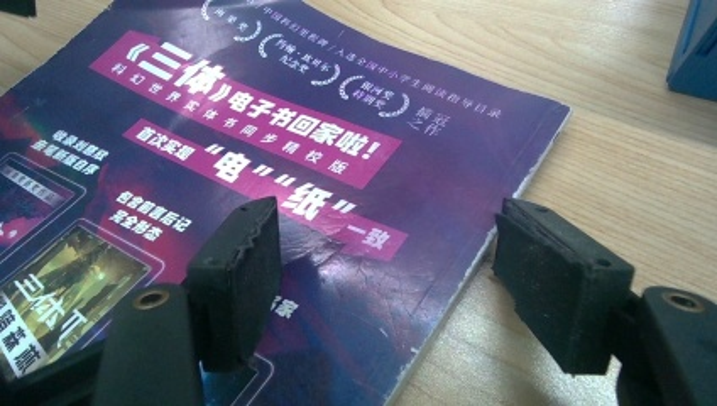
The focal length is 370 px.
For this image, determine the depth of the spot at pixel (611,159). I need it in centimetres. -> 12.1 centimetres
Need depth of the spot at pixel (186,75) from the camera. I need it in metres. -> 0.150 metres
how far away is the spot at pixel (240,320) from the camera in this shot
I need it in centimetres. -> 6.6 centimetres
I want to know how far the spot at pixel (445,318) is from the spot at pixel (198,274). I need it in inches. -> 2.7 inches
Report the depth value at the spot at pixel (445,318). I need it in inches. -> 4.0 inches
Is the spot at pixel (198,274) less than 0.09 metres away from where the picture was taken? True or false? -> True
